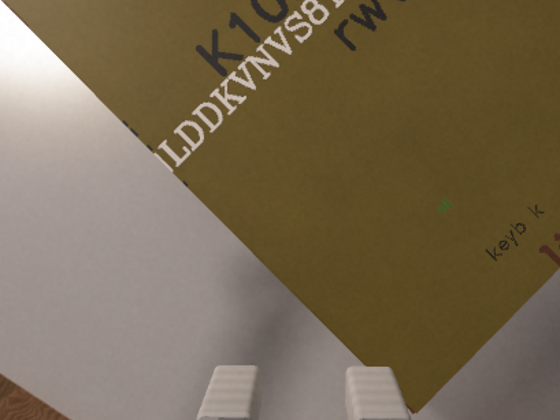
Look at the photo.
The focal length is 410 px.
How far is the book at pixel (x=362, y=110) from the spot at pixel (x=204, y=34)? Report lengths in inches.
Approximately 2.3 in.
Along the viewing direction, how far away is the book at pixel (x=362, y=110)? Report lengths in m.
Maybe 0.131 m.
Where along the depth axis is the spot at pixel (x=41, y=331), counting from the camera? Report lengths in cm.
I'd say 16.5 cm.
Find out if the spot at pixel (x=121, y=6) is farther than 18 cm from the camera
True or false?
False.
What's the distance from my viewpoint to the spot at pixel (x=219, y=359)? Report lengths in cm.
Depth: 16.2 cm.
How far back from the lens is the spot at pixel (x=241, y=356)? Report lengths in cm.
Around 16.2 cm.
